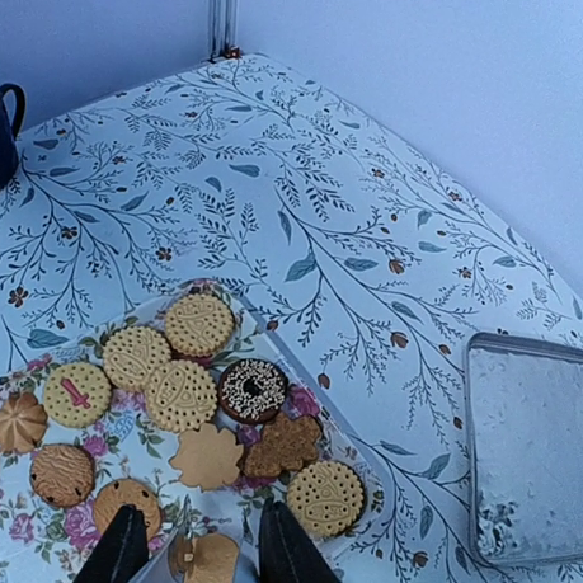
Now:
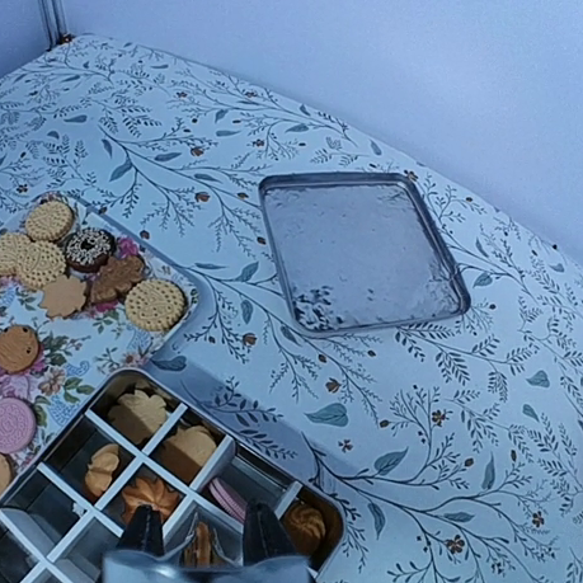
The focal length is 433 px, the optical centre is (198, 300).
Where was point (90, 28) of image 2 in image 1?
[263, 48]
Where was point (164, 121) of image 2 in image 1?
[357, 207]
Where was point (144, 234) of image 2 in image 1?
[323, 379]
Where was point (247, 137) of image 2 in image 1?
[452, 261]
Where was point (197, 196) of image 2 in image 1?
[393, 337]
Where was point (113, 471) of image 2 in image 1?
out of view
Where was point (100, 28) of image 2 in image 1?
[276, 52]
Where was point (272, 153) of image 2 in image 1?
[479, 292]
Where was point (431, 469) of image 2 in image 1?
out of view
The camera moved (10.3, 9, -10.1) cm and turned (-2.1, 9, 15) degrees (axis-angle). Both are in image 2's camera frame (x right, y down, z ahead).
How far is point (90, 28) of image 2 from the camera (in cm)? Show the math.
Match in image 1: (263, 48)
Lens distortion: too large to triangulate
Depth ~ 65.7 cm
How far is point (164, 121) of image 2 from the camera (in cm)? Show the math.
Match in image 1: (357, 207)
Lens distortion: too large to triangulate
Depth ~ 50.5 cm
